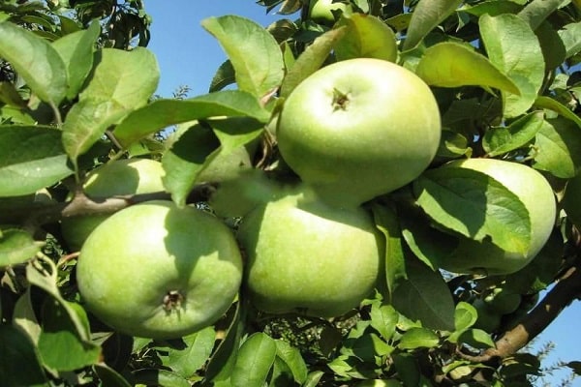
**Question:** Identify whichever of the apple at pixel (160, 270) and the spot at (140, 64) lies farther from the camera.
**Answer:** spot at (140, 64)

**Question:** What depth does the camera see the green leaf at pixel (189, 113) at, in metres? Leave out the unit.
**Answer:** 0.520

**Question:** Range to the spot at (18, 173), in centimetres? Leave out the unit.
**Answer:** 55.7

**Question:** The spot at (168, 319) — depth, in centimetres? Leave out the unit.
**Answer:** 54.4

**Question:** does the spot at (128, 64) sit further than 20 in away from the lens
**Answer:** yes

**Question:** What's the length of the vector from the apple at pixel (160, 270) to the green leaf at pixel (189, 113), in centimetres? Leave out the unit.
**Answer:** 8.0

